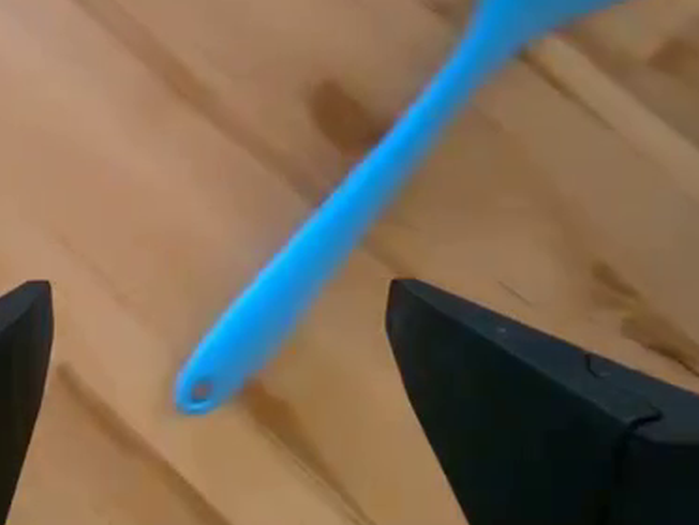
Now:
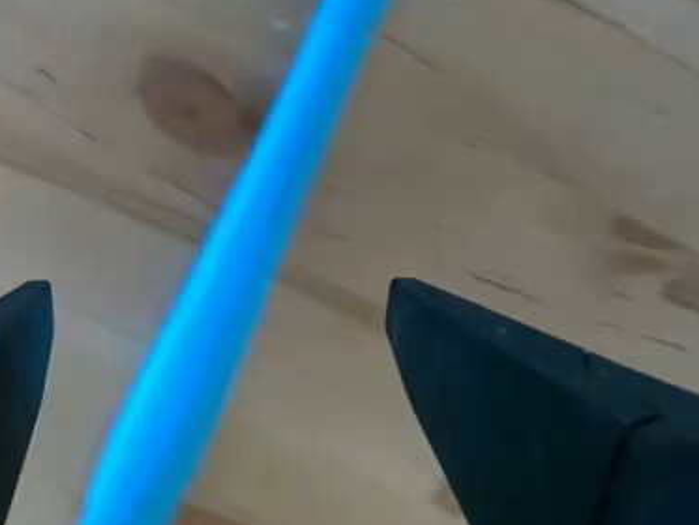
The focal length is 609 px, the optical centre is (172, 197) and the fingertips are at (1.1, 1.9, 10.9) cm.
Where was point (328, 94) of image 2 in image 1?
[427, 131]
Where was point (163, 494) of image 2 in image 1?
[237, 368]
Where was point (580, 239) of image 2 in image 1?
[572, 273]
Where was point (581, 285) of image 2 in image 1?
[566, 306]
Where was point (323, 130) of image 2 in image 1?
[417, 153]
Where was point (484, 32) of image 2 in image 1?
[538, 121]
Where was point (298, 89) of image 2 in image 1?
[408, 125]
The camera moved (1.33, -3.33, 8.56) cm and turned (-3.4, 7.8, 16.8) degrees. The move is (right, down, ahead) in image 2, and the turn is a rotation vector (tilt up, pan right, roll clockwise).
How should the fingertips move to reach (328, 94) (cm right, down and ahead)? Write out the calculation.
Match in image 1: (427, 131)
Lens distortion: small
With the camera's turn undone = (427, 131) rotated by (3.4, -7.8, -16.8) degrees = (304, 41)
Parallax in y = 41 - 94 = -53 px
Pixels from centre = 41 - 197 = -156 px
Depth = (focal length × move down - pixels from centre × move ahead) / parallax = (609 × (-3.33) - (-156) × 8.56) / (-53) = (-2027.97 - (-1335.36)) / (-53) = -692.61 / (-53) = 13.1 cm
Right of the camera = (x - centre x) × depth / focal length = (328 - 172) × 13.1 / 609 = 3.4 cm
Down from the camera = (y - centre y) × depth / focal length = (94 - 197) × 13.1 / 609 = -2.2 cm
Offset = (right, down, depth) - fingertips = (3.4, -2.2, 13.1) - (1.1, 1.9, 10.9) = (2.3, -4.1, 2.2) cm
Between the fingers? no
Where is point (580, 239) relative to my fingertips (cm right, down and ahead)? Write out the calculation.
Match in image 1: (572, 273)
Lens distortion: small
With the camera's turn undone = (572, 273) rotated by (3.4, -7.8, -16.8) degrees = (463, 134)
Parallax in x = 463 - 580 = -117 px
Pixels from centre = 463 - 172 = 291 px
Depth = (focal length × move right - pixels from centre × move ahead) / parallax = (609 × 1.33 - 291 × 8.56) / (-117) = (809.97 - 2490.96) / (-117) = -1680.99 / (-117) = 14.4 cm
Right of the camera = (x - centre x) × depth / focal length = (580 - 172) × 14.4 / 609 = 9.6 cm
Down from the camera = (y - centre y) × depth / focal length = (239 - 197) × 14.4 / 609 = 1.0 cm
Offset = (right, down, depth) - fingertips = (9.6, 1.0, 14.4) - (1.1, 1.9, 10.9) = (8.5, -0.9, 3.5) cm
Between the fingers? no
